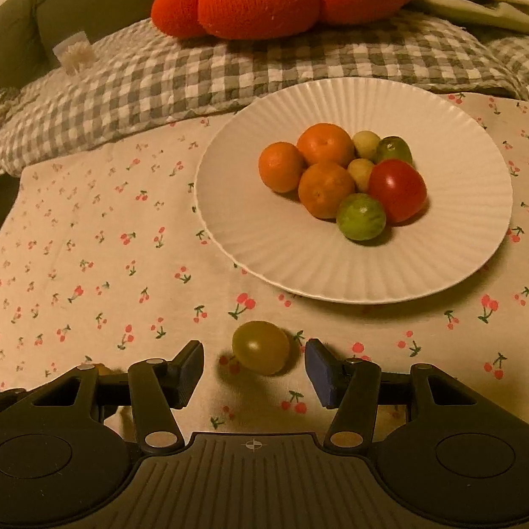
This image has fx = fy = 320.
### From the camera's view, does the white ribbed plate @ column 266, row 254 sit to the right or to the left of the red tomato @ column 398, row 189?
left

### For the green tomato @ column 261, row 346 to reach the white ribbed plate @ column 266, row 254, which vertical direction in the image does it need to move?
up

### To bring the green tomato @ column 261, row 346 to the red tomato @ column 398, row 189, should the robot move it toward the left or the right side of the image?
right

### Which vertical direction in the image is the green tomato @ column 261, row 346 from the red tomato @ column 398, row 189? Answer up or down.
down

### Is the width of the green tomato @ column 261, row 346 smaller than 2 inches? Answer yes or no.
Yes.

